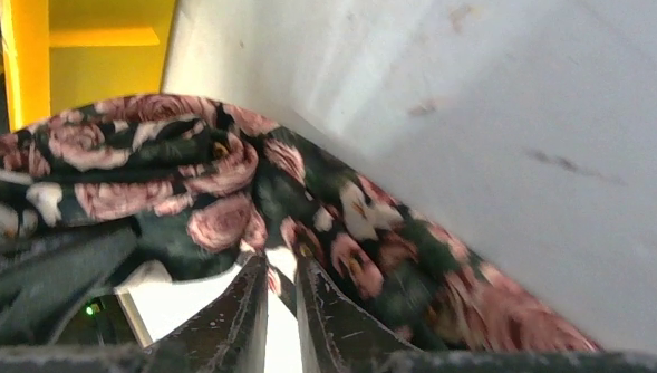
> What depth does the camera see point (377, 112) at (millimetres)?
123 millimetres.
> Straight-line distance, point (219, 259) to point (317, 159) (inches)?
1.8 inches.
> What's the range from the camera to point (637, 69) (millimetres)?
82 millimetres.
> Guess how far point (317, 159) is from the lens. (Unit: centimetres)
13.6 centimetres.
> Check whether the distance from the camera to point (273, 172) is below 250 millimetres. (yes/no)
Yes.
